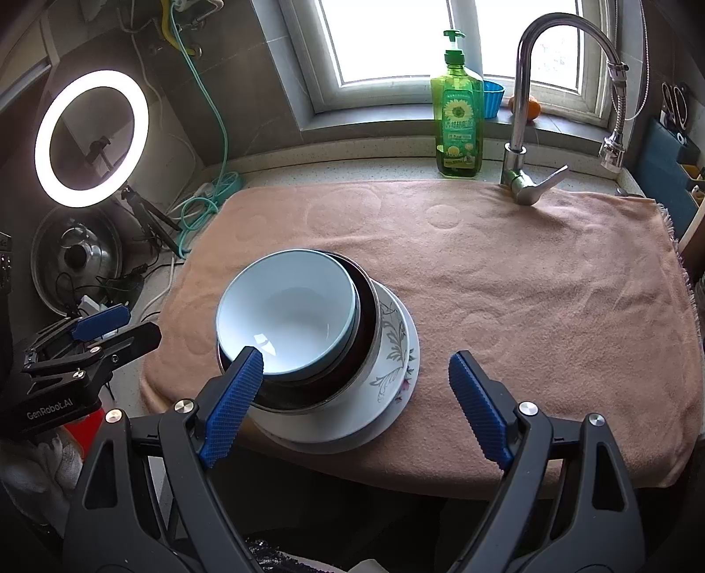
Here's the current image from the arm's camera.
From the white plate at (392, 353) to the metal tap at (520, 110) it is 370 mm.
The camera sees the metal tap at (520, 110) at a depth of 278 mm.
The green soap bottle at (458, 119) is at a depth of 374 mm.
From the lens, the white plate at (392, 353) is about 244 mm away.
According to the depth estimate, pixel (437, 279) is 316 mm from the camera.
